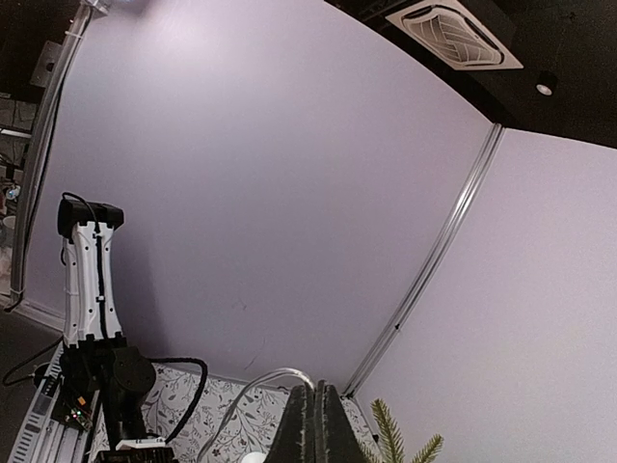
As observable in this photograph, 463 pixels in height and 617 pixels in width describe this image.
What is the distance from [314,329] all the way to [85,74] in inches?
33.19

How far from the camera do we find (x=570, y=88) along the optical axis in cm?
209.9

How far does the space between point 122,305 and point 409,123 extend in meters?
0.83

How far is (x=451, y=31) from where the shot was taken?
7.105 feet

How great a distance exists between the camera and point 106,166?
23.51 inches

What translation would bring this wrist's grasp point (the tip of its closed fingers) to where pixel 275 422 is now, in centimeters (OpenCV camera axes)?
(-8.9, 42.5, 62.9)

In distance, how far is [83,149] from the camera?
57.0 cm

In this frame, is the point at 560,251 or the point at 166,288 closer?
the point at 560,251

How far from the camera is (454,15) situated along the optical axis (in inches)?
75.86

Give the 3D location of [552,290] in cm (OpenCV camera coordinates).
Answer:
(50.0, 12.5, 54.4)

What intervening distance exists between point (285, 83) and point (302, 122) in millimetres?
93

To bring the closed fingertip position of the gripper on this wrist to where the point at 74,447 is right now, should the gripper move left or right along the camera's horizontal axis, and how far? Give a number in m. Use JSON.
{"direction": "left", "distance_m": 0.425}

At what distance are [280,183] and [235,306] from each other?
1.061 ft

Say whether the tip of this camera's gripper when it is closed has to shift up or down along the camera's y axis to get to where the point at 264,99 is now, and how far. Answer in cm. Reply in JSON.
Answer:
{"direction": "up", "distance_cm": 32.3}

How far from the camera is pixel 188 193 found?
0.67 metres

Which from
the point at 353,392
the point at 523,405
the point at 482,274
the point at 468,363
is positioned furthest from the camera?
the point at 353,392

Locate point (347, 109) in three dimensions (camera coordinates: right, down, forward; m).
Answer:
(0.082, -0.268, 0.697)

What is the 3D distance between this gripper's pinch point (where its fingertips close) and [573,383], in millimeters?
638

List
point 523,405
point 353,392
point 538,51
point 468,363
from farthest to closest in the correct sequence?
point 538,51
point 353,392
point 468,363
point 523,405

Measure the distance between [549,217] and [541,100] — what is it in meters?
3.05

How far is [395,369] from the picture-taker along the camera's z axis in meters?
0.88

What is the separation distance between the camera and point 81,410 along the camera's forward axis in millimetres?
459

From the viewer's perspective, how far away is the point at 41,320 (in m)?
0.60

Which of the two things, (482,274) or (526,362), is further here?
(482,274)

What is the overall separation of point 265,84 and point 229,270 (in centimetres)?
42.6

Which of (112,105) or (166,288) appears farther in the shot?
(166,288)

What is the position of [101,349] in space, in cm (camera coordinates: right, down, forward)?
(-29.9, 17.1, 38.5)
